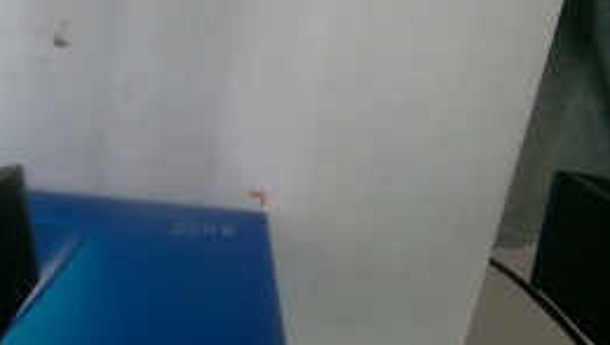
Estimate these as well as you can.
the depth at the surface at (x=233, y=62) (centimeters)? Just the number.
26.5

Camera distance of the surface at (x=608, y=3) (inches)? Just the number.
15.2

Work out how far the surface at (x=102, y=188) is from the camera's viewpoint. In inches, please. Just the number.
10.9

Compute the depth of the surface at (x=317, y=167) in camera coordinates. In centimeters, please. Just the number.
29.2

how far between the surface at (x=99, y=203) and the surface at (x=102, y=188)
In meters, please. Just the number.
0.010

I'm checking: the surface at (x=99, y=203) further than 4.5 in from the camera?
yes

